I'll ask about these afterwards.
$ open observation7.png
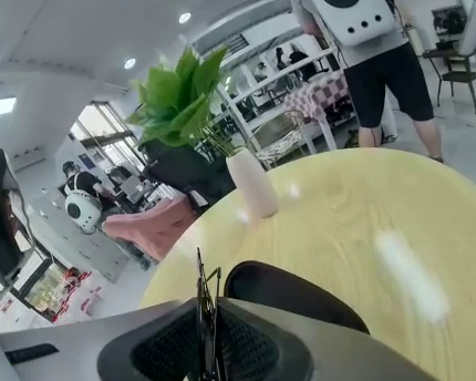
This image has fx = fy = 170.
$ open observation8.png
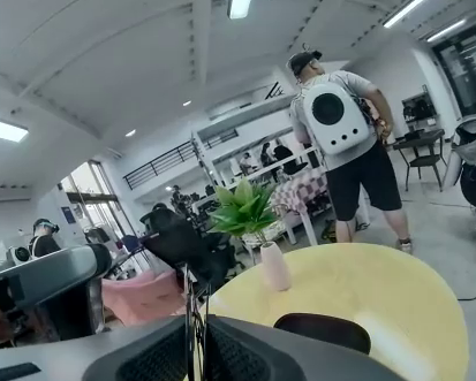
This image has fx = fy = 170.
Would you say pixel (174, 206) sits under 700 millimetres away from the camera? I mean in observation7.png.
no
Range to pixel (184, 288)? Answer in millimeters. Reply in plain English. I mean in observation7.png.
Pixel (184, 288) lies at roughly 253 millimetres from the camera.
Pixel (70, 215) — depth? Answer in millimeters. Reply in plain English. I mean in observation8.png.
Pixel (70, 215) sits 2908 millimetres from the camera.
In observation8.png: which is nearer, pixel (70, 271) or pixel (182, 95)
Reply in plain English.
In the depth comparison of pixel (70, 271) and pixel (182, 95), the closer one is pixel (70, 271).
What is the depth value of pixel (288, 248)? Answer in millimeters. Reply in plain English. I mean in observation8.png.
The distance between the camera and pixel (288, 248) comes out to 2077 millimetres.
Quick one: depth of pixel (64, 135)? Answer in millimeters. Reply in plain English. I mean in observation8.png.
Relative to the camera, pixel (64, 135) sits at a depth of 1793 millimetres.
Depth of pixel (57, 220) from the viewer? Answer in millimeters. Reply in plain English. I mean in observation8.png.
The scene depth at pixel (57, 220) is 2418 millimetres.
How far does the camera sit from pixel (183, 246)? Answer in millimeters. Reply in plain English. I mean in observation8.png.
The camera sees pixel (183, 246) at a depth of 1144 millimetres.
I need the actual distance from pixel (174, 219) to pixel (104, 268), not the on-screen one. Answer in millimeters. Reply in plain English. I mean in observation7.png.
The estimated distance from pixel (104, 268) to pixel (174, 219) is 1914 millimetres.
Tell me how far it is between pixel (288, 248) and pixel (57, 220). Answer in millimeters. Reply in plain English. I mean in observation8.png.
A string stretched from pixel (288, 248) to pixel (57, 220) would measure 4394 millimetres.
